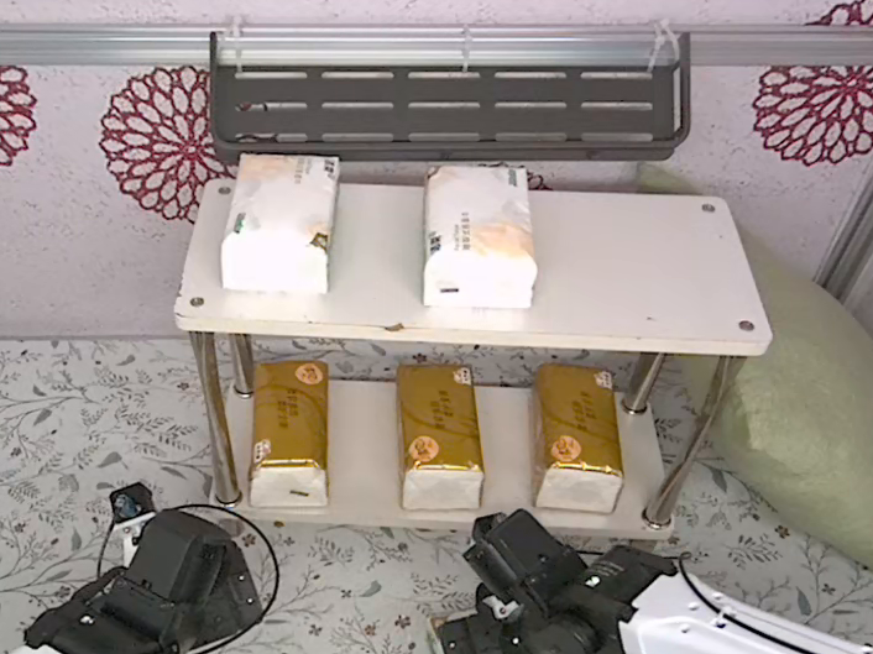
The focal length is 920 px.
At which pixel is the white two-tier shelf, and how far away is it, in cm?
(586, 406), 98.6 cm
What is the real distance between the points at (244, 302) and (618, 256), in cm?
33.9
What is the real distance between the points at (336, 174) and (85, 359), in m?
0.536
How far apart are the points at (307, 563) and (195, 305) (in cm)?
36.2
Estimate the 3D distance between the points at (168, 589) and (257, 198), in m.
0.347
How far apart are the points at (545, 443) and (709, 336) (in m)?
0.246
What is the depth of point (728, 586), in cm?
100.5
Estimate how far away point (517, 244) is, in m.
0.746
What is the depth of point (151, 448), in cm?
112.7
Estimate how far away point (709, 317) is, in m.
0.773
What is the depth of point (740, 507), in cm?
107.4
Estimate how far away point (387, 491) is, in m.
0.998
